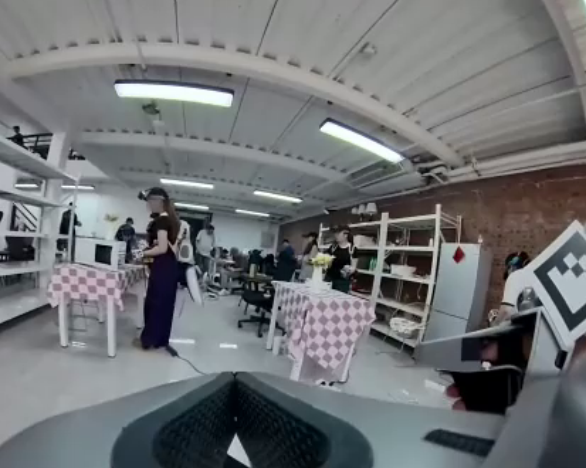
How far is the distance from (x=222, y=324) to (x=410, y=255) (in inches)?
128.28

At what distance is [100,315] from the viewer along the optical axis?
5.521 feet

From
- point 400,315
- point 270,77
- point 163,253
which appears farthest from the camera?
point 400,315

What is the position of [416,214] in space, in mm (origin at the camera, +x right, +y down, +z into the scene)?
(2158, -370, 3756)

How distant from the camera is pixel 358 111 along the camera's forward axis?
89.83 inches

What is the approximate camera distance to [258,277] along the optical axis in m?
3.361

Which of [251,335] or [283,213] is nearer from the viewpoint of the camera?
[251,335]

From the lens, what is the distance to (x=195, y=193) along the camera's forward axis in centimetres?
460.6

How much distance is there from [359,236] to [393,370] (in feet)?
8.255

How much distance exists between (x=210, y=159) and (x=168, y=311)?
3427mm

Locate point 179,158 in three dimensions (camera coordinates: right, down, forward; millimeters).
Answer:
(-2224, -1649, 3935)

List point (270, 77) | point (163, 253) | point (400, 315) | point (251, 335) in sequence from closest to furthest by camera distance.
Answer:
1. point (163, 253)
2. point (270, 77)
3. point (251, 335)
4. point (400, 315)

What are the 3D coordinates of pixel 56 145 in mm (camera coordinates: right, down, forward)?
(-3381, -1583, 1926)

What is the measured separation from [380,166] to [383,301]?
2075mm

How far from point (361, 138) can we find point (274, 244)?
3283mm

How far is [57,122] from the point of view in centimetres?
179.7

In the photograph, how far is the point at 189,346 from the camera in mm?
1779

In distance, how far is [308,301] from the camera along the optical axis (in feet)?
4.989

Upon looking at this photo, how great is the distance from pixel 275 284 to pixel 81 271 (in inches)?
71.47

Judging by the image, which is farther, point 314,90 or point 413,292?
point 413,292

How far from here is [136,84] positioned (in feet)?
4.881

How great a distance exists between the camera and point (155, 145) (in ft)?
10.028

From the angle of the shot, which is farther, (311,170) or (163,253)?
(311,170)
